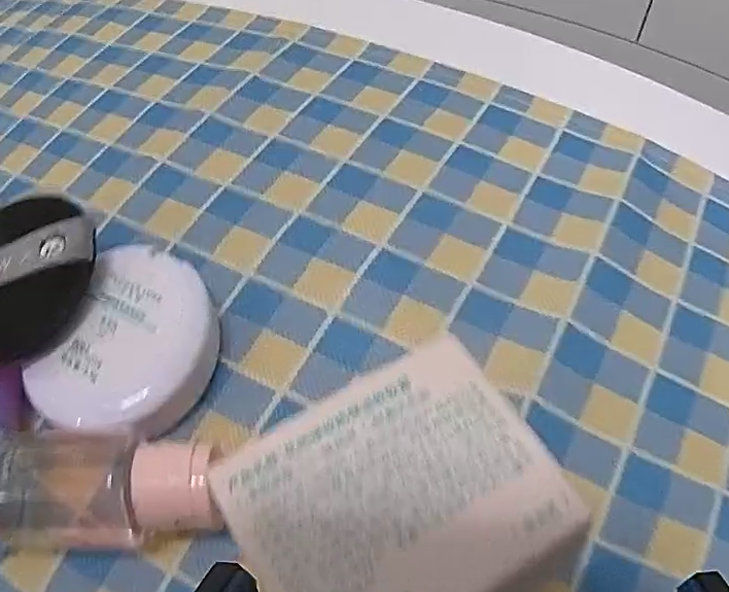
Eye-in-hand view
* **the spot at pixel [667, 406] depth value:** 15.7 cm
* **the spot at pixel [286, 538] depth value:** 9.2 cm
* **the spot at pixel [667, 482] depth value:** 14.5 cm
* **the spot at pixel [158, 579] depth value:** 13.6 cm
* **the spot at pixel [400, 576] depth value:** 8.8 cm
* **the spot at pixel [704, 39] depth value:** 84.8 cm
